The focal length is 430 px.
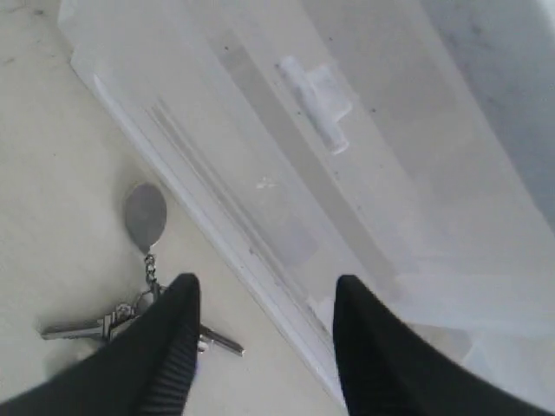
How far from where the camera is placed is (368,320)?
9.1 cm

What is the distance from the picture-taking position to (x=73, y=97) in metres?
0.25

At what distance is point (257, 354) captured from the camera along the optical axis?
0.29 metres

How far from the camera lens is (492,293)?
0.13 meters

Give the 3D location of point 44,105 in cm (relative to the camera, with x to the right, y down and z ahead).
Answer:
(-13.2, -4.9, 24.6)

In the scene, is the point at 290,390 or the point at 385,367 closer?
the point at 385,367

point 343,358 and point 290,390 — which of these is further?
point 290,390

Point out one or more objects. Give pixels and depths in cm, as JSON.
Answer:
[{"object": "white tab handle", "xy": [316, 100], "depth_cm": 11.5}, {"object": "tag", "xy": [145, 217], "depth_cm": 26.3}]

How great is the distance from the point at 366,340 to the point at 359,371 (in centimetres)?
1.0

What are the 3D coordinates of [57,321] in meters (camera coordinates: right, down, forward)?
(-0.117, 0.070, 0.231)

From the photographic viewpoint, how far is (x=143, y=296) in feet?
0.83

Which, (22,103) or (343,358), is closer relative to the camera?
(343,358)

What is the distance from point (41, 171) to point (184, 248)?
0.09 m

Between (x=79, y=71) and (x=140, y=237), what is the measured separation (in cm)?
10.4

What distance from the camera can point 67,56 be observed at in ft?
0.84

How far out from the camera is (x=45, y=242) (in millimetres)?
234

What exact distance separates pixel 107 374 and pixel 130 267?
195 mm

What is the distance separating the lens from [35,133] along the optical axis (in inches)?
9.48
